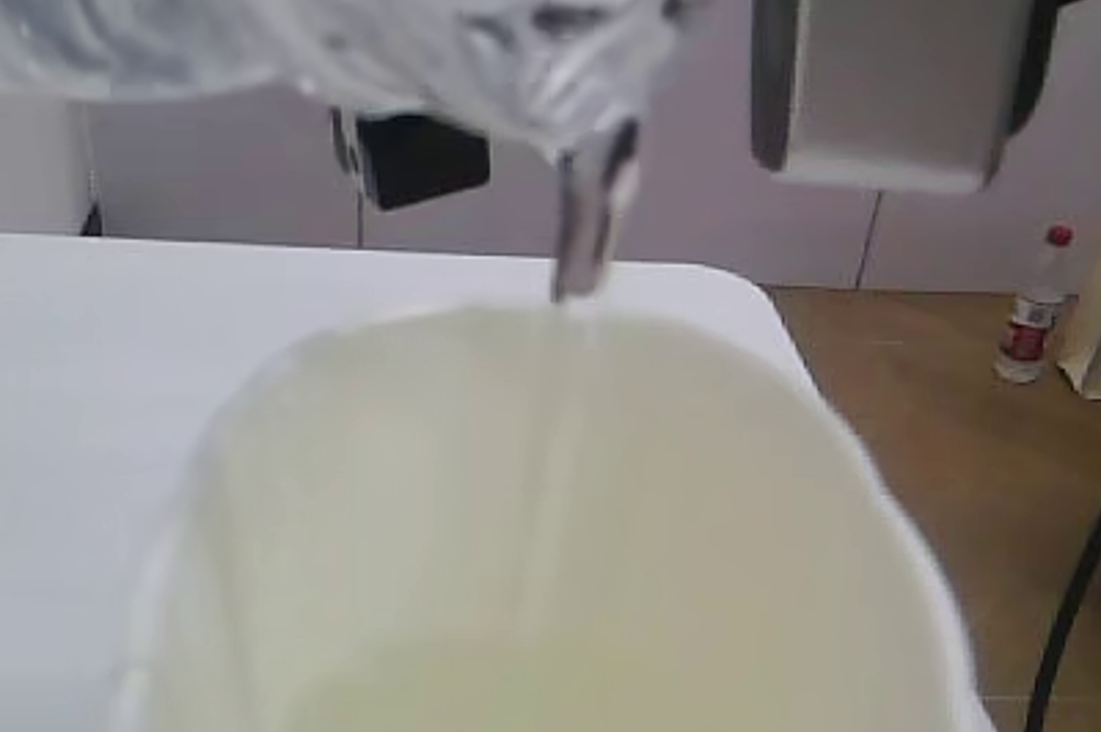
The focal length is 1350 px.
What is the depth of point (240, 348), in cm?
44.2
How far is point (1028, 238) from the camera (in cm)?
233.0
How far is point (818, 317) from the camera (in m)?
2.250
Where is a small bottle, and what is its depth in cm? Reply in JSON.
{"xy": [1036, 312], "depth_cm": 217.4}
